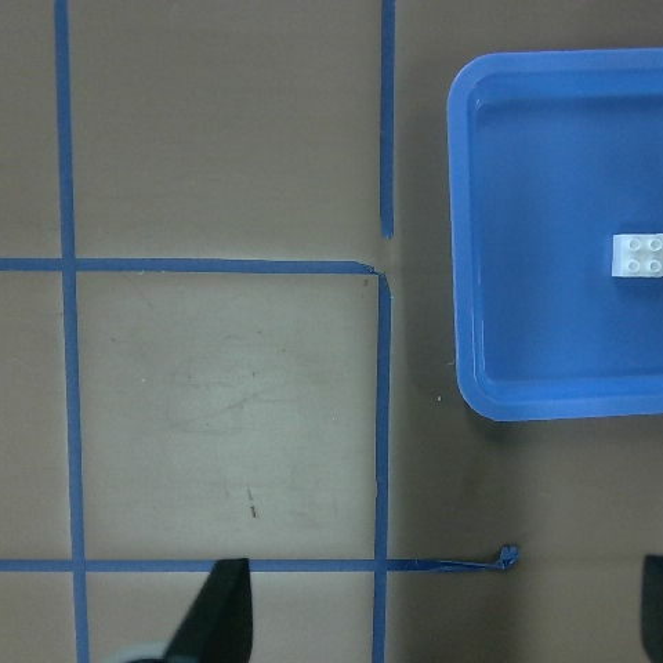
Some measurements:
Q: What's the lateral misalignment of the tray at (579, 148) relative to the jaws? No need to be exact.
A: right: 13 cm
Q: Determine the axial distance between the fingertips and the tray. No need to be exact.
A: 35 cm
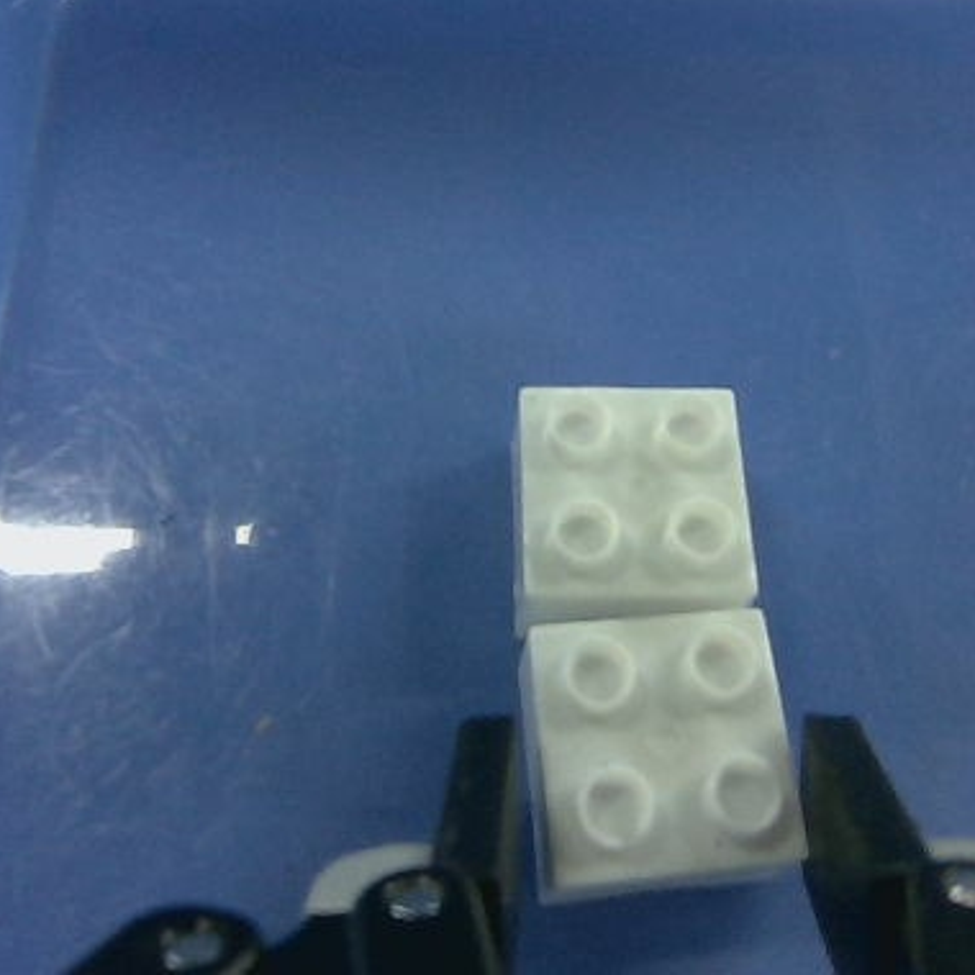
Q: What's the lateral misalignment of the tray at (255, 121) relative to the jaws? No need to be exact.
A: left: 7 cm
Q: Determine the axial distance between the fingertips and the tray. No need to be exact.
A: 7 cm
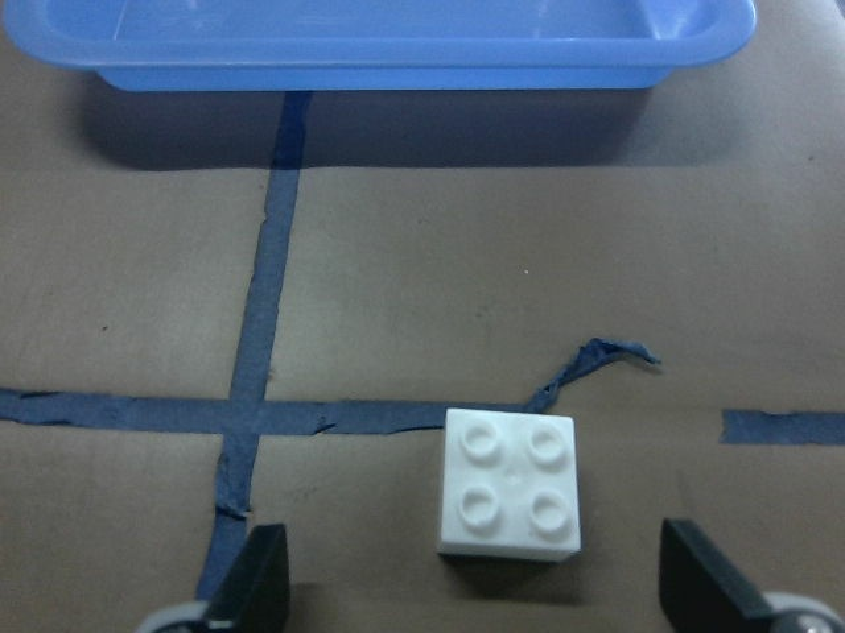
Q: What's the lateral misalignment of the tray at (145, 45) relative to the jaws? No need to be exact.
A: left: 10 cm
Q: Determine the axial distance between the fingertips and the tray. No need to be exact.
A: 5 cm
